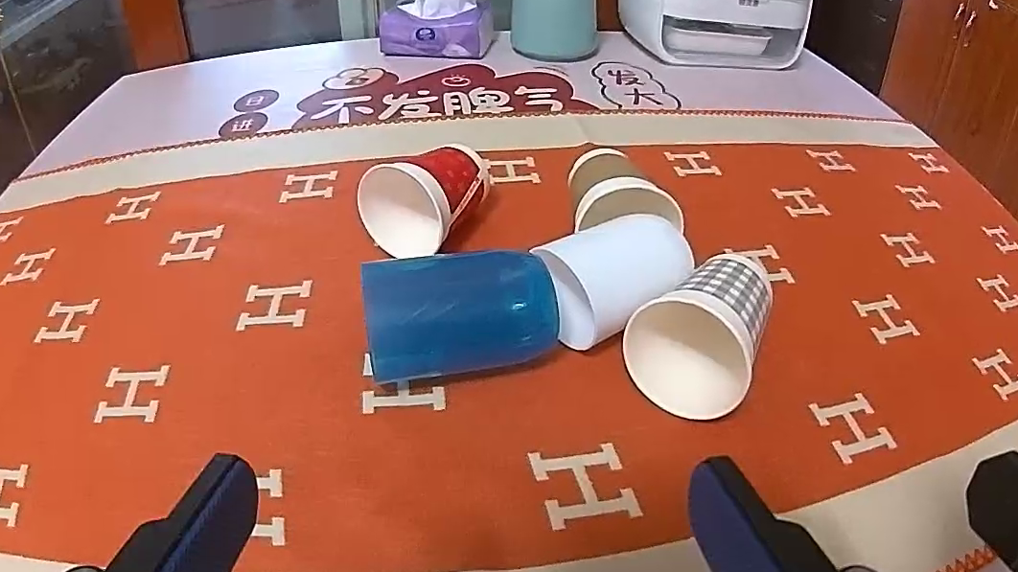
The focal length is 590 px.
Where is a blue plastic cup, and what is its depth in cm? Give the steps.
Position in the image: (477, 308)
Edge pixels: (365, 324), (557, 304)
Apparent size = √((557 - 365)² + (324 - 304)²) = 193 px
Actual size ≈ 10.4 cm
Depth = focal length · actual size / apparent size = 590 · 10.4 / 193 = 31.8 cm
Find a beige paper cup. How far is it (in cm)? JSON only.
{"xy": [621, 196], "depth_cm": 36.3}
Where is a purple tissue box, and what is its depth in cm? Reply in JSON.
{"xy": [467, 32], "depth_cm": 69.6}
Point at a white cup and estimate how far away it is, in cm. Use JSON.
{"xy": [615, 265], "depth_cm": 32.8}
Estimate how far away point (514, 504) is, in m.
0.276
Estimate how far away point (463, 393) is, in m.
0.328
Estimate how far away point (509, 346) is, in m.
0.318
